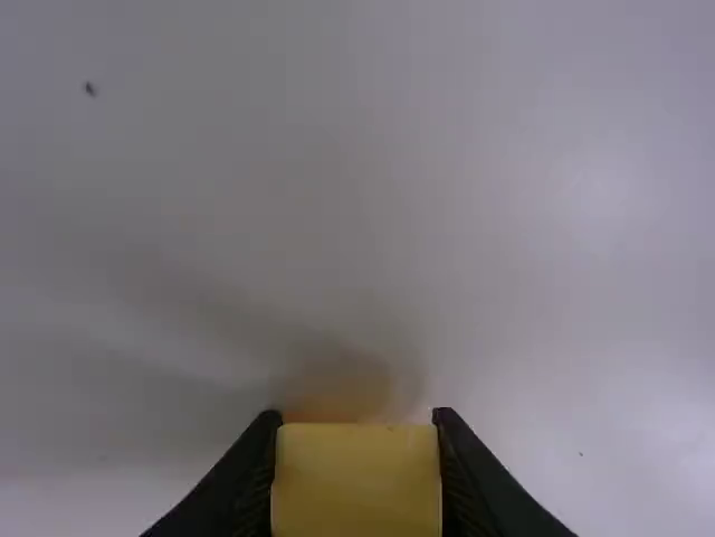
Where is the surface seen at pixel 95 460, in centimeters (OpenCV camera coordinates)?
(-5.7, 4.0, 9.3)

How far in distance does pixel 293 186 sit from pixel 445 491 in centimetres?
6.5

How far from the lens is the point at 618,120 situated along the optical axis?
0.083 metres

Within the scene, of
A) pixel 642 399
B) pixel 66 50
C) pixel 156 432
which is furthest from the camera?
pixel 642 399

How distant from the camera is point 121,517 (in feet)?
0.339

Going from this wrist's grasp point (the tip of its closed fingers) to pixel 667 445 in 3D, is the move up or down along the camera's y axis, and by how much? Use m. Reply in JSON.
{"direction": "down", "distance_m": 0.024}

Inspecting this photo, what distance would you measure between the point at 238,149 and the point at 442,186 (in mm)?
37

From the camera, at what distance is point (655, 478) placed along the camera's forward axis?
0.517ft

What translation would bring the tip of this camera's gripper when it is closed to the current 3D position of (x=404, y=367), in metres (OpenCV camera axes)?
(0.010, -0.013, 0.006)

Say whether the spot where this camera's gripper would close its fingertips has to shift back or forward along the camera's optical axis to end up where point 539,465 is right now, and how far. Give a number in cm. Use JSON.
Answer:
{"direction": "forward", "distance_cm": 4.0}

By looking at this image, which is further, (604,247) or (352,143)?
(604,247)

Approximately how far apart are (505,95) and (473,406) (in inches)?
2.98

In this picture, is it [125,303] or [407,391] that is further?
[407,391]

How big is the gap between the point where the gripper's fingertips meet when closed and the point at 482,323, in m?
0.037

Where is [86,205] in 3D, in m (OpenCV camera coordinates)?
(-0.043, -0.011, 0.068)

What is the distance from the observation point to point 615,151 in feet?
0.284

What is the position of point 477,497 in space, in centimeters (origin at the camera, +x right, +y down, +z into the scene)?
(1.7, 3.3, 6.4)

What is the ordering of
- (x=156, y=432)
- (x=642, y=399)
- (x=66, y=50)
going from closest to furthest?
(x=66, y=50), (x=156, y=432), (x=642, y=399)

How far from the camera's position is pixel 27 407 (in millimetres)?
83

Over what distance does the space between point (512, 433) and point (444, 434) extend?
0.049 m

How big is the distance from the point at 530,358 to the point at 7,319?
0.110 meters

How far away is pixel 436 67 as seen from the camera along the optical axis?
71 millimetres

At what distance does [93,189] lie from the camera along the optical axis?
68mm

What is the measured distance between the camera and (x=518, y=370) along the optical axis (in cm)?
11.1

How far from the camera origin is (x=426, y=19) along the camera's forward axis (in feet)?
0.220

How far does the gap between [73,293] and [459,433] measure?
0.238 feet

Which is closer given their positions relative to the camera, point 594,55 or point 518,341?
point 594,55
